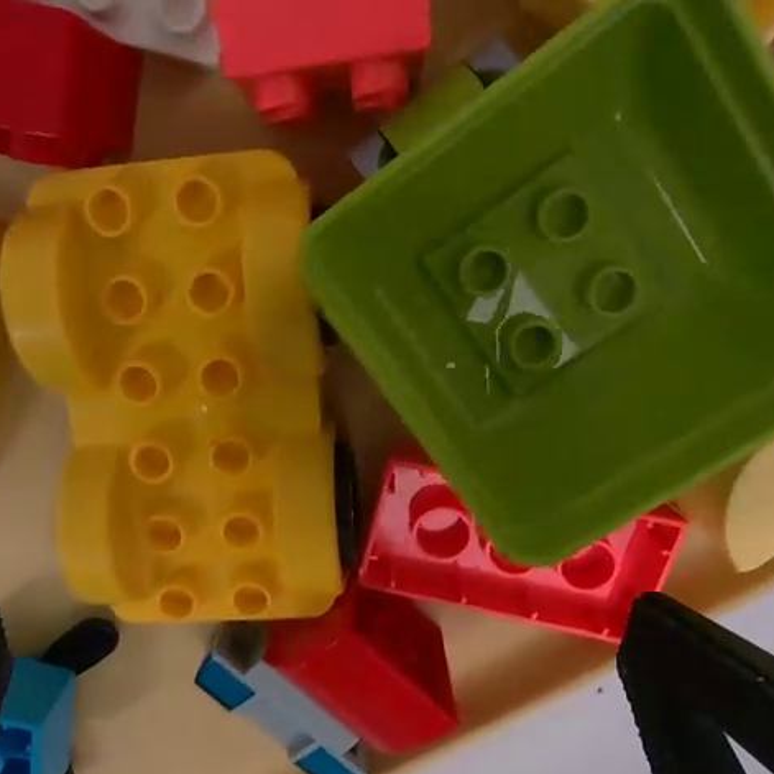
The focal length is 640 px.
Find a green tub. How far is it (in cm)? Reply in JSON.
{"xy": [538, 451], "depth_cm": 11.3}
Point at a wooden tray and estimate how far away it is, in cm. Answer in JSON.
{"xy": [143, 682], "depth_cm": 17.5}
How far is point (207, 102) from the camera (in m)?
0.132
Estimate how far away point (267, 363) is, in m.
0.122
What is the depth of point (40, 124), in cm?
10.4
